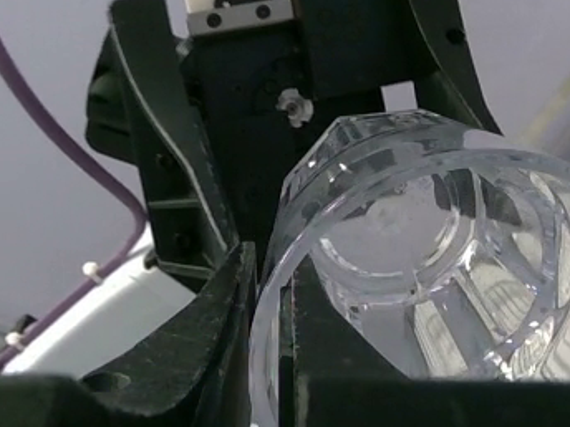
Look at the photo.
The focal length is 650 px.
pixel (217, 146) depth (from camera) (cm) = 24.8
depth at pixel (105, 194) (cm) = 74.3
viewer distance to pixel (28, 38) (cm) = 64.9
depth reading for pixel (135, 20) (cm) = 23.1
